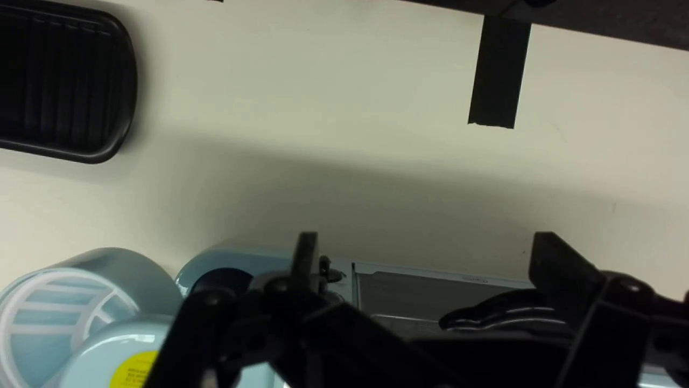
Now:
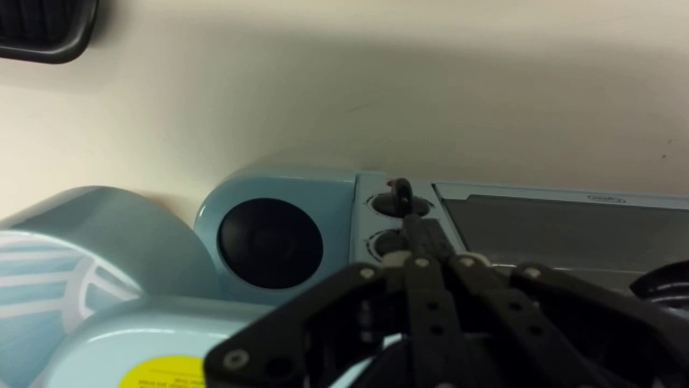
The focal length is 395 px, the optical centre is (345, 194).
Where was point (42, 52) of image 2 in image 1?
[82, 155]
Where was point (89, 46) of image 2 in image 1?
[117, 153]
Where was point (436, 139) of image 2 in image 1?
[360, 231]
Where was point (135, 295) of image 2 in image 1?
[134, 314]
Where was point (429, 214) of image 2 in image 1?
[340, 281]
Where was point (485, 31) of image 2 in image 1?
[392, 159]
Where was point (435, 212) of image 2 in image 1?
[345, 280]
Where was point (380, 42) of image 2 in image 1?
[321, 162]
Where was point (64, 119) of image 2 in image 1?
[84, 202]
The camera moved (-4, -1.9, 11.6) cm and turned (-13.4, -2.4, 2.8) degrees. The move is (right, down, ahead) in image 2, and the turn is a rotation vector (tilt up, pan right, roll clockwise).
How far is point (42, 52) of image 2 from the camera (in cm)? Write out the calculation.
In image 1: (82, 155)
Lens distortion: small
Corrected for the turn = (82, 155) rotated by (13.4, 2.4, -2.8) degrees = (90, 73)
Shift in x = 90 - 42 = 48 px
Pixels from centre = 90 - 345 = -255 px
Depth = (focal length * move right - pixels from centre * move ahead) / shift = (395 * (-4) - (-255) * 11.6) / 48 = (-1580 - (-2958)) / 48 = 1378 / 48 = 28.7 cm
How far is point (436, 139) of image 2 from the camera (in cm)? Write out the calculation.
In image 1: (360, 231)
Lens distortion: small
Corrected for the turn = (360, 231) rotated by (13.4, 2.4, -2.8) degrees = (376, 137)
Shift in x = 376 - 436 = -60 px
Pixels from centre = 376 - 345 = 31 px
Depth = (focal length * move right - pixels from centre * move ahead) / shift = (395 * (-4) - 31 * 11.6) / (-60) = (-1580 - 359.6) / (-60) = -1939.6 / (-60) = 32.3 cm
